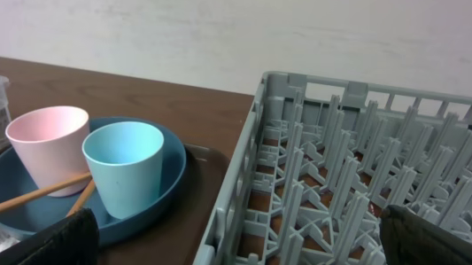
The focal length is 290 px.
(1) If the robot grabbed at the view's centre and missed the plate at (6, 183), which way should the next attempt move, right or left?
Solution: left
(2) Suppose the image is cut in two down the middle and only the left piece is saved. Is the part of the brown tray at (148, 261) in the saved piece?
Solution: yes
